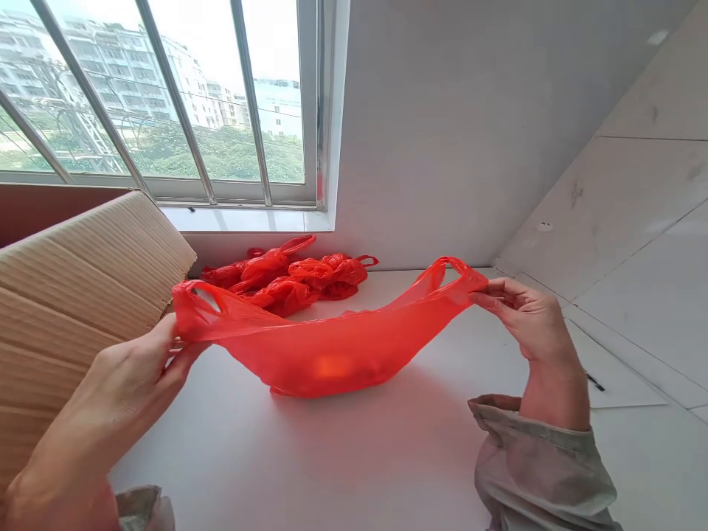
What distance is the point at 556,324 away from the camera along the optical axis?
8.57 inches

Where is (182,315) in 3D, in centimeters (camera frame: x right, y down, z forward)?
(-14.0, 5.4, 19.3)

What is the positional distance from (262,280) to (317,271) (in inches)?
4.69

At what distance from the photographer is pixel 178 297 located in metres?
0.192

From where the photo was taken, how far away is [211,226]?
2.113ft

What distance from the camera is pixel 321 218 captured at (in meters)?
0.609

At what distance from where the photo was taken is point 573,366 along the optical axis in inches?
7.86

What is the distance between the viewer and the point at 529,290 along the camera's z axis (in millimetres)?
235

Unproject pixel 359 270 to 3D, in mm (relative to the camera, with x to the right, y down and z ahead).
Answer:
(11, 15, 502)

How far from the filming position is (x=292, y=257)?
1.731 feet

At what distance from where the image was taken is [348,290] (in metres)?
0.531

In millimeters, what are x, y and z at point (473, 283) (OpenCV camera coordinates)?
(123, 24, 235)

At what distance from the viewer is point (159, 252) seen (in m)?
0.328

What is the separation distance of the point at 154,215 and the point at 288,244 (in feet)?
0.751

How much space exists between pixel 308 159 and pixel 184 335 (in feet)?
1.886

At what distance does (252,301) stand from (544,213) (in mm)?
700
